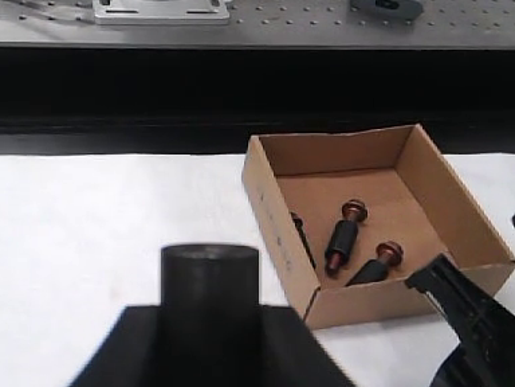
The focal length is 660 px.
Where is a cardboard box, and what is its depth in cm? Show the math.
Pixel: (456, 198)
Edges: (262, 236), (479, 207)
Span in the image = √((479 − 262)² + (236 − 207)²) = 219 px
Physical span ≈ 15.8 cm
Depth = focal length × physical span ÷ span in the image = 660 × 15.8 ÷ 219 = 47.6 cm
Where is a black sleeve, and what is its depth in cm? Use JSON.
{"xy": [208, 285], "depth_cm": 10.6}
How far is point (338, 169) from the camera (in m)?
0.56
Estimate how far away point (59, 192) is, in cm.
51.0
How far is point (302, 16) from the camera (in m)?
0.64
